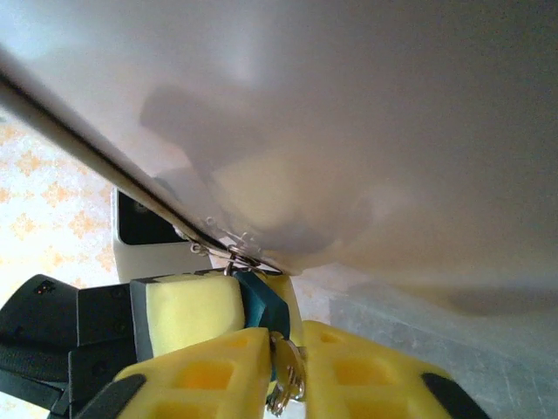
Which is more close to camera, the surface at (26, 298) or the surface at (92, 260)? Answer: The surface at (26, 298).
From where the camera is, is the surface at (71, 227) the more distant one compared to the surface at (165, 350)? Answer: Yes.
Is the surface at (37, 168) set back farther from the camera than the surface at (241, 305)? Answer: Yes.
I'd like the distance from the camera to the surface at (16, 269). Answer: 714 mm.
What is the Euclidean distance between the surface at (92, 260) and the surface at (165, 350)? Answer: 727 mm.
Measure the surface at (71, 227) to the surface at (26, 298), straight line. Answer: 611 mm.
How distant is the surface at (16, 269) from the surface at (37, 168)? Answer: 220 mm.
